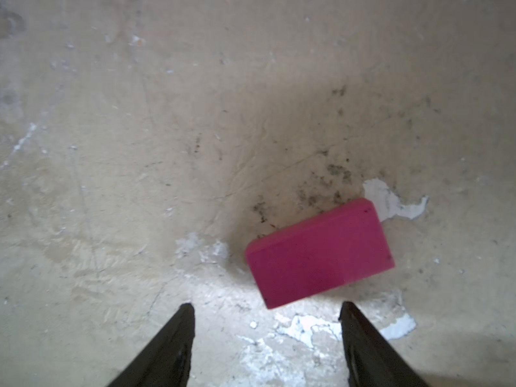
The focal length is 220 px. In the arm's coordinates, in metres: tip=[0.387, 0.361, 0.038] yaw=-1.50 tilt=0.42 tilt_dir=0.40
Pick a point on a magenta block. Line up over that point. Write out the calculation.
Magenta block: pixel (320, 257)
Going straight down, the gripper lands at: (265, 307)
Gap right in the picture ≈ 0.025 m
Gap up in the picture ≈ 0.024 m
Picture right, in the arm's axes = (cos(yaw), sin(yaw)) = (cos(-1.50), sin(-1.50)) = (0.071, -0.997)
Picture up, in the arm's axes = (-sin(yaw), cos(yaw)) = (0.997, 0.071)
Move = gap right * picture right + gap up * picture up = 0.025 * (0.071, -0.997) + 0.024 * (0.997, 0.071) = (0.026, -0.023) m
Target = tip + move = (0.387, 0.361) + (0.026, -0.023) = (0.413, 0.338) m
Distance to move = sqrt(0.026^2 + (-0.023)^2) = 0.035 m
Already lined up (within 0.02 m)? 0.035 >= 0.02, so no
